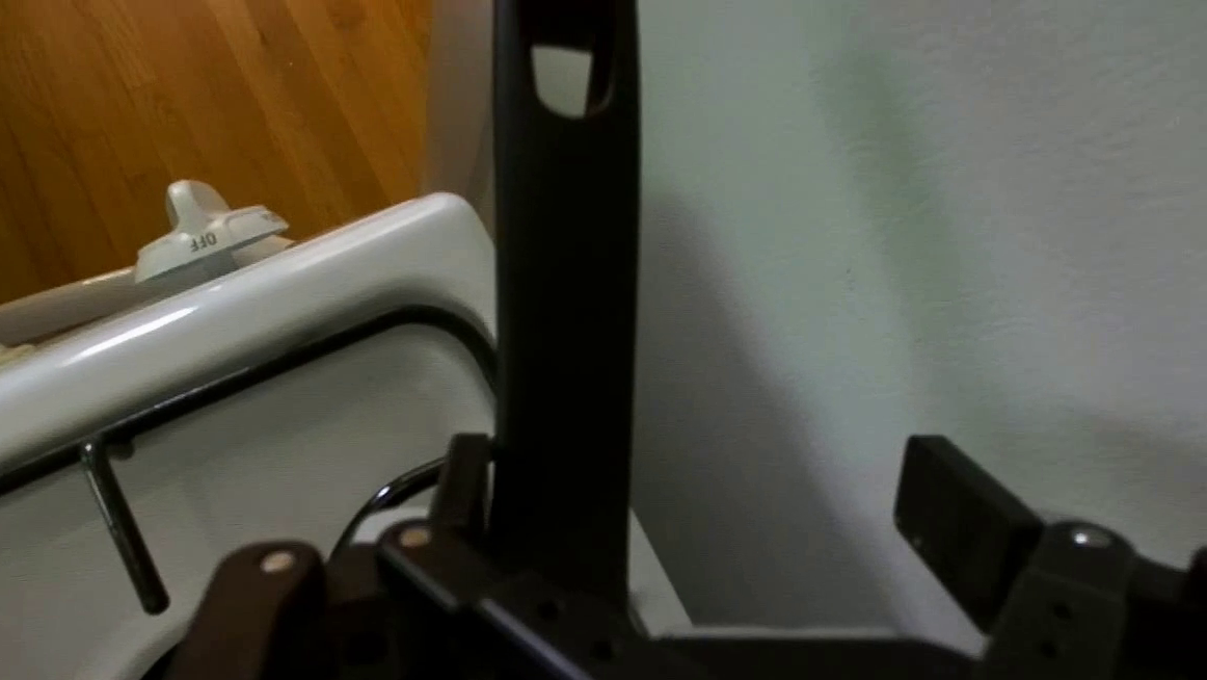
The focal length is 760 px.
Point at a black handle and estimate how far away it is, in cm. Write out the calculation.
Position in the image: (567, 157)
Edge pixels: (498, 299), (635, 300)
Size in the image = √((635 − 498)² + (300 − 299)²) = 137 px
Actual size ≈ 2.8 cm
Depth = focal length × actual size / size in the image = 760 × 2.8 / 137 = 15.5 cm
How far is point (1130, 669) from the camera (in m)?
0.11
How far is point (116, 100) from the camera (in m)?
1.19
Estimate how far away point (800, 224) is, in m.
0.25
